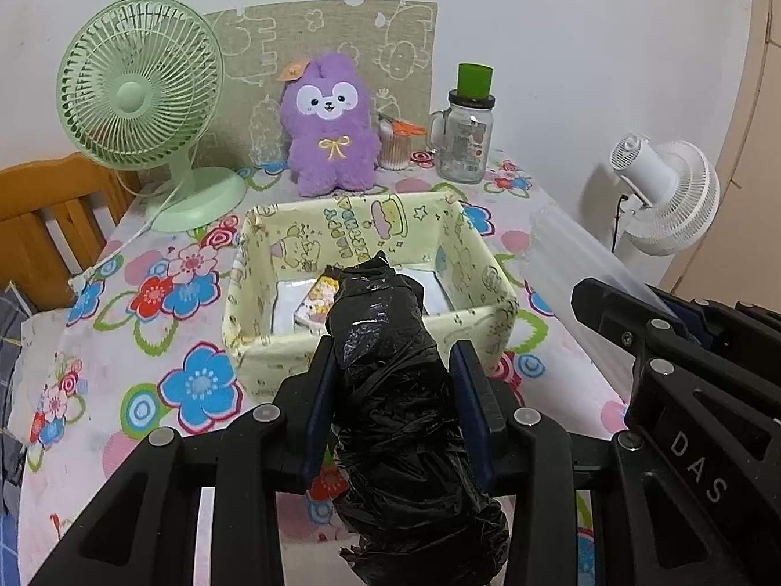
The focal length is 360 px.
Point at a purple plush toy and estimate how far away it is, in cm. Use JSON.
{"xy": [325, 106], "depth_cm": 47.4}
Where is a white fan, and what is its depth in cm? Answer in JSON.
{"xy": [671, 177], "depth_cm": 59.1}
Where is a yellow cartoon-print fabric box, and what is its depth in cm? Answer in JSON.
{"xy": [425, 229], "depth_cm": 35.0}
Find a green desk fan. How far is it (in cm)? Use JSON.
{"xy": [138, 80], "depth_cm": 27.1}
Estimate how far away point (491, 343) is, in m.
0.24
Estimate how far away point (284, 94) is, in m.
0.49
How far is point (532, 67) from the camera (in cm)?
58.9
